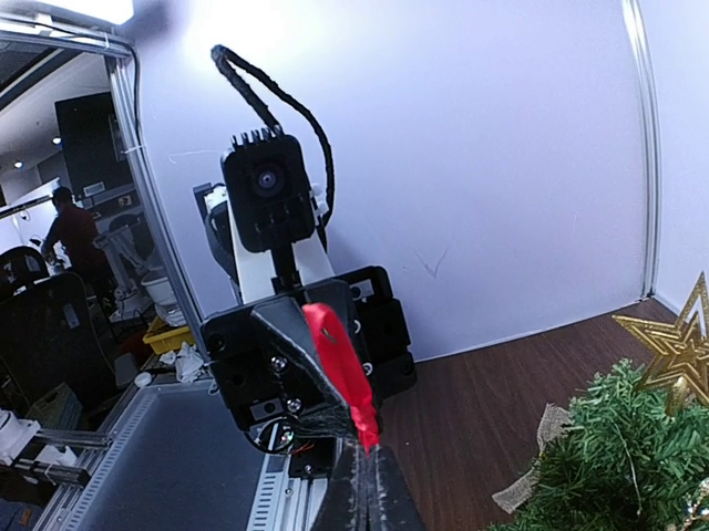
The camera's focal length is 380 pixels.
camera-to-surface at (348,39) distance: 0.55 m
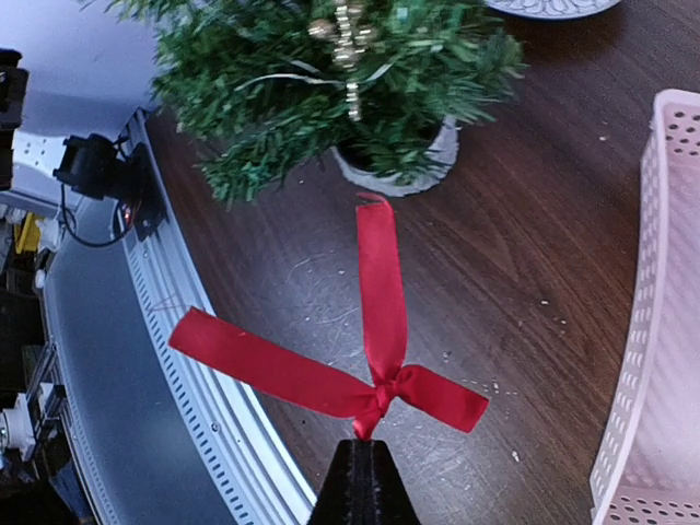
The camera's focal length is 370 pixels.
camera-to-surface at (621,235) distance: 0.24 m
